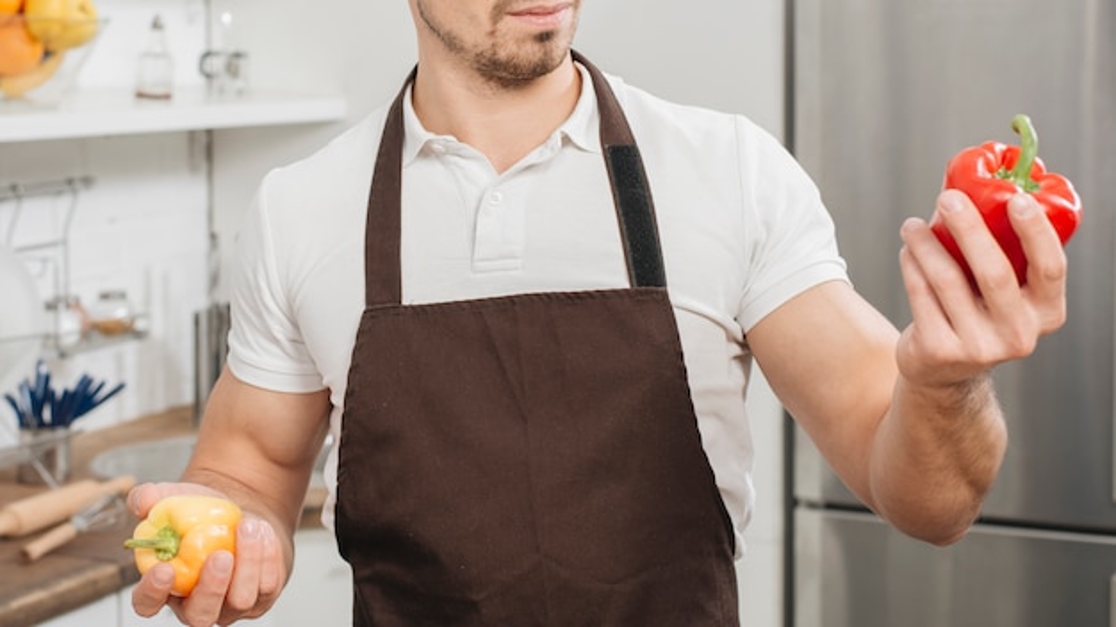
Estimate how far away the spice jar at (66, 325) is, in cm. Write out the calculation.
Edge pixels: (60, 295), (71, 348)
Actual size: about 9.0 cm
Apparent size = sqrt((71 - 60)^2 + (348 - 295)^2) = 54 px
Focal length: about 1700 px
Depth = focal length * actual size / apparent size = 1700 * 9.0 / 54 = 283.3 cm
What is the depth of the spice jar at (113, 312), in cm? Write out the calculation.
Edge pixels: (87, 314), (132, 314)
Actual size: about 7.8 cm
Apparent size = 132 - 87 = 45 px
Depth = focal length * actual size / apparent size = 1700 * 7.8 / 45 = 294.7 cm
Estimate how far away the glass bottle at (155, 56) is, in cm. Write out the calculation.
Edge pixels: (158, 14), (153, 99)
Actual size: about 14.3 cm
Apparent size = sqrt((158 - 153)^2 + (99 - 14)^2) = 85 px
Depth = focal length * actual size / apparent size = 1700 * 14.3 / 85 = 286.0 cm
